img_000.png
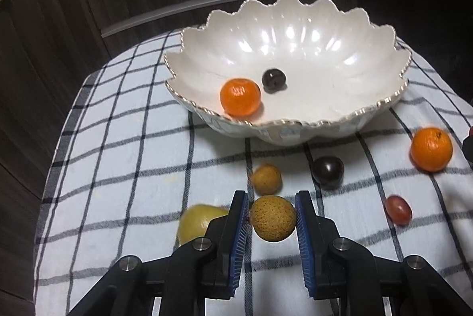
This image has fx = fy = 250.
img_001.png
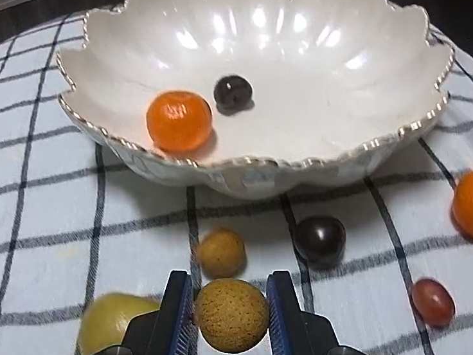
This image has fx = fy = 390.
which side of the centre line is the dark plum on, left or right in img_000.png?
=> Right.
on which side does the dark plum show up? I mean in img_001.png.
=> Right.
